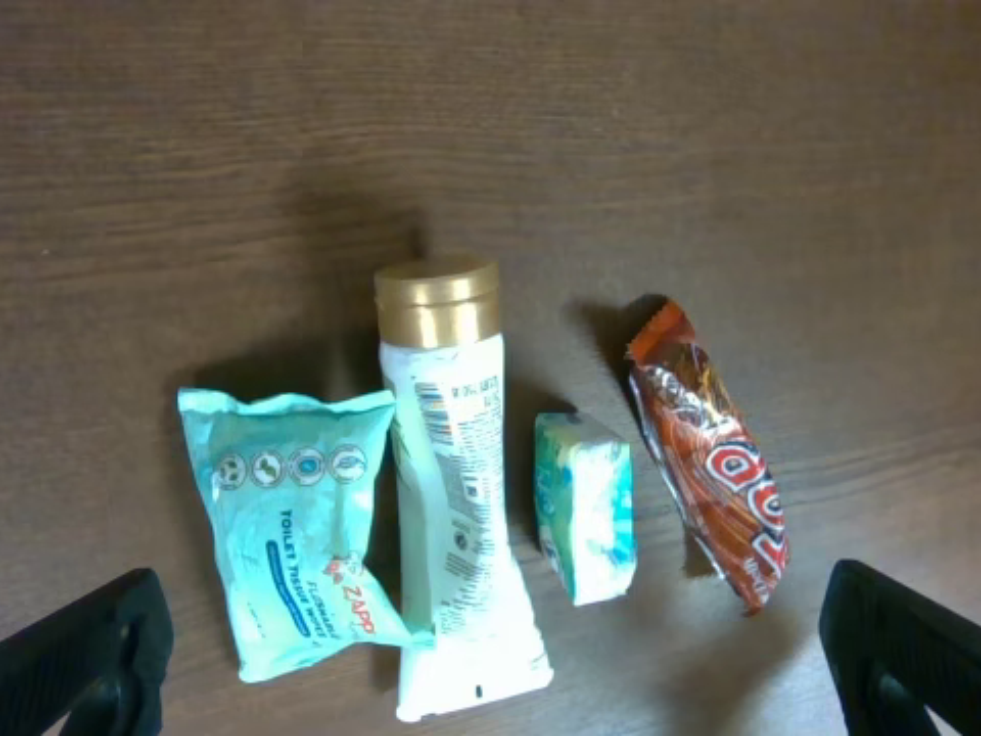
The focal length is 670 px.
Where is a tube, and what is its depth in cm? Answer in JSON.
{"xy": [483, 665], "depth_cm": 30.5}
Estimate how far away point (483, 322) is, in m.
0.251
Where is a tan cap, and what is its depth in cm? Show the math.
Position in the image: (438, 293)
Opposite edges: (379, 308), (497, 295)
Size in the image = √((497 - 379)² + (308 - 295)²) = 119 px
Physical size ≈ 4.5 cm
Distance = focal length · physical size / size in the image = 670 · 4.5 / 119 = 25.3 cm
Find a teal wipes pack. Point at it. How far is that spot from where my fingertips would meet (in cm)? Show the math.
Where the fingertips would meet: pixel (493, 604), depth ≈ 9.5 cm
Teal wipes pack: pixel (287, 450), depth ≈ 25.2 cm
Forward = object depth - fingertip depth = 25.2 - 9.5 = 15.7 cm
Right of the fingertips ≈ -8.0 cm
Down from the fingertips ≈ -0.3 cm
Straight-line distance = √(forward² + right² + down²) = √(15.7² + (-8.0)² + (-0.3)²) = 17.6 cm
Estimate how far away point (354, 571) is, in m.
0.248
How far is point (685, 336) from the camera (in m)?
0.320
